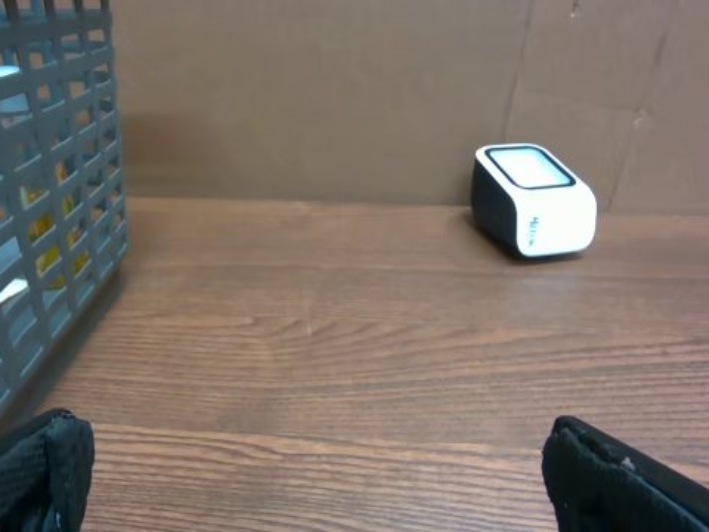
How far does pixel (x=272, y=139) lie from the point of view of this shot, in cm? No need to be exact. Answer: 60 cm.
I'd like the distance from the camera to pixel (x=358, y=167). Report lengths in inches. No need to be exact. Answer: 24 in.
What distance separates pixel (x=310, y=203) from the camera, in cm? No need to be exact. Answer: 62 cm.
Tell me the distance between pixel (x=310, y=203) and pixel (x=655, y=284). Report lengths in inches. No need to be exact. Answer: 15 in.
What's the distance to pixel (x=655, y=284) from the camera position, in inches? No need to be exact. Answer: 19 in.
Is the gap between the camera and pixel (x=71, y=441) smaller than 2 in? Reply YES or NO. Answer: NO.
